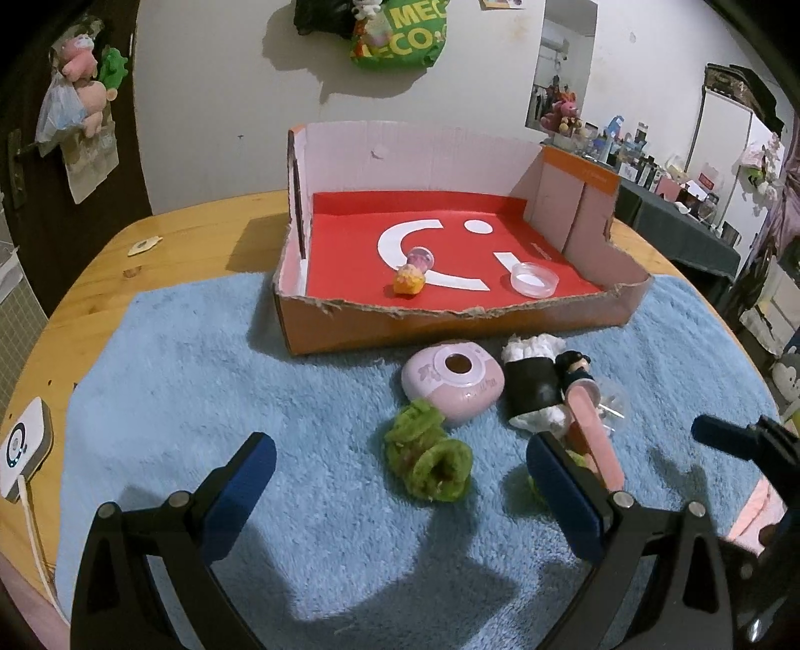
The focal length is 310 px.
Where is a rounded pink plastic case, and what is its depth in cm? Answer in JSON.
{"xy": [451, 381], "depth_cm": 14.3}
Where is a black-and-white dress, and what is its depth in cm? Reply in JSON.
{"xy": [538, 387], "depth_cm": 15.2}
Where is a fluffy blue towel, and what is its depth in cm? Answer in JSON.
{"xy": [200, 379], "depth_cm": 15.6}
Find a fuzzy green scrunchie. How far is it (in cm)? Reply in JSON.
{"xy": [430, 463], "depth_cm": 11.3}
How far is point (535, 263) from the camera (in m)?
0.270
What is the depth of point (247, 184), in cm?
107.8
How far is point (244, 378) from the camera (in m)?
0.161
